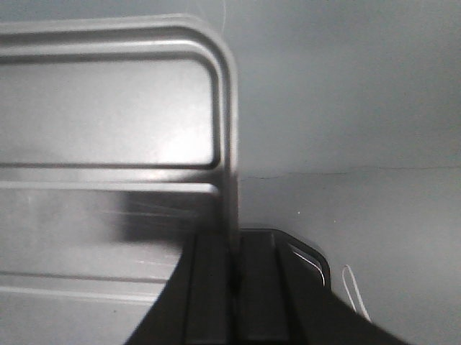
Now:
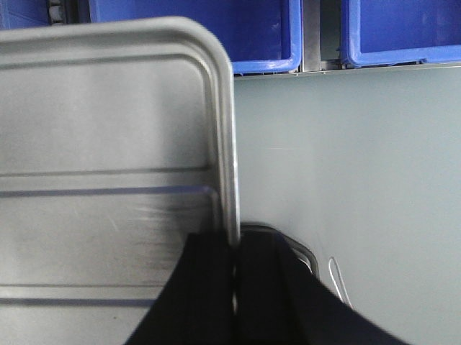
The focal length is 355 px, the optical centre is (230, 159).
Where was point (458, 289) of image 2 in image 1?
out of view
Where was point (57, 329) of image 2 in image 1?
[68, 239]
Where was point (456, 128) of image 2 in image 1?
out of view
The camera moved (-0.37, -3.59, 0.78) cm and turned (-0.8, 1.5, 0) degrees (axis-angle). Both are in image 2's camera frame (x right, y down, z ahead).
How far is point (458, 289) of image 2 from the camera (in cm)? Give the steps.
Match in image 1: out of view, so can't triangulate
Estimated depth ≈ 92.7 cm
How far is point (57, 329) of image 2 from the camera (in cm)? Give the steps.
Match in image 1: (68, 239)
Lens distortion: small
With the camera's turn undone = (68, 239) rotated by (0.8, -1.5, 0) degrees = (57, 235)
Parallax in y = 235 - 329 = -94 px
Pixels from centre = 235 - 159 = 76 px
Depth = (focal length * move down - pixels from centre * move ahead) / parallax = (355 * (-3.59) - 76 * 0.78) / (-94) = (-1274.45 - 59.28) / (-94) = -1333.73 / (-94) = 14.2 cm
